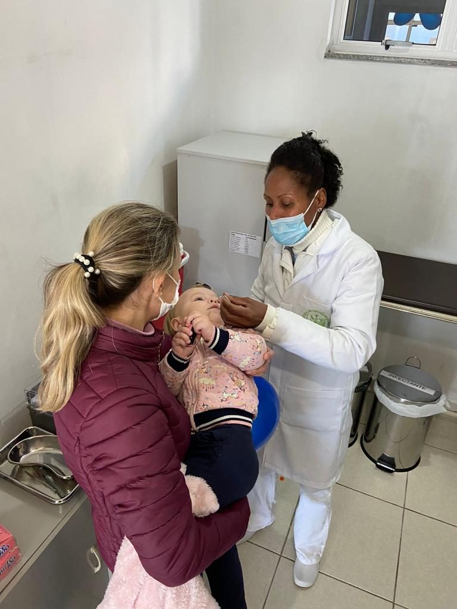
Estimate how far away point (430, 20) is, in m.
2.105
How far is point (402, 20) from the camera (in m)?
2.150
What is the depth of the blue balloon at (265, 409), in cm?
148.4
